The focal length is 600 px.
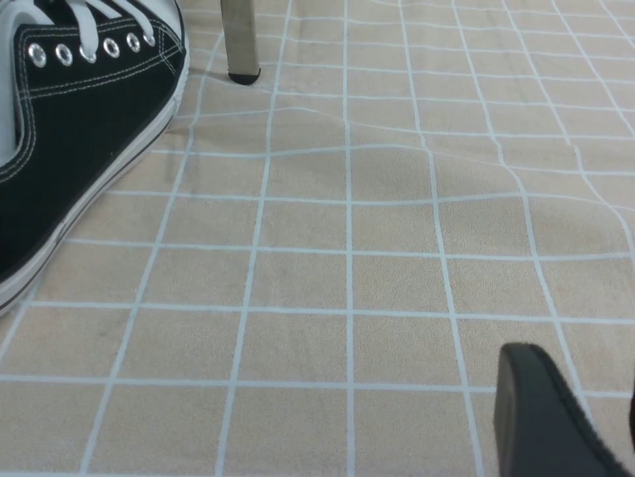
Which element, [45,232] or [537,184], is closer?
[45,232]

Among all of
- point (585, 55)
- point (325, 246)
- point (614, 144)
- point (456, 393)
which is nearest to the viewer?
point (456, 393)

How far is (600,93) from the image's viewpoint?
44.7cm

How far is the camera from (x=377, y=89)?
1.430 feet

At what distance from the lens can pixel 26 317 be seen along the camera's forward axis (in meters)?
0.276

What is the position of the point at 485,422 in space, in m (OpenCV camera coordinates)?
(0.069, 0.075, 0.242)

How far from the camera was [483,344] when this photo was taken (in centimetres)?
27.0

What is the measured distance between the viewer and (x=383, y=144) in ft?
1.224

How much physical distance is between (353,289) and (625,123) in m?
0.256

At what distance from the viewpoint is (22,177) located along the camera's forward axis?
0.248 metres

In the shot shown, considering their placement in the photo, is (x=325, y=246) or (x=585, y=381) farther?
(x=325, y=246)

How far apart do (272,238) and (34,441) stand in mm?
141

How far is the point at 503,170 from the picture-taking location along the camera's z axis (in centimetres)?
36.2

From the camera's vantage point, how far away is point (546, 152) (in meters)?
0.386

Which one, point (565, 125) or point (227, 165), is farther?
point (565, 125)

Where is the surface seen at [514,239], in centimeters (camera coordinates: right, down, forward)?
(10.7, 0.1, 32.1)

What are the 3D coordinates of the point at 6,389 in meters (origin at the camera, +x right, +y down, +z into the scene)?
(-0.125, 0.061, 0.249)

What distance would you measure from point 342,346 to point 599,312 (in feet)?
0.420

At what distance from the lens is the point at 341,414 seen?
24.3 centimetres

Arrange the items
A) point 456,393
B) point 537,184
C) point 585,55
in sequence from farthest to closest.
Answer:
point 585,55 > point 537,184 > point 456,393

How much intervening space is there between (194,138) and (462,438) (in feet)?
0.801

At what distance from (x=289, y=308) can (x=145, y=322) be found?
0.065 m

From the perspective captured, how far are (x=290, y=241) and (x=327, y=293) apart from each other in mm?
41
